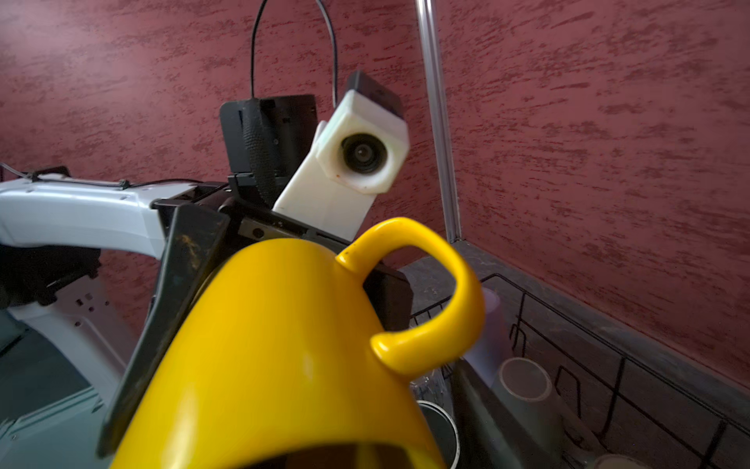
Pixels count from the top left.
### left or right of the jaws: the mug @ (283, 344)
Going by the photo, left.

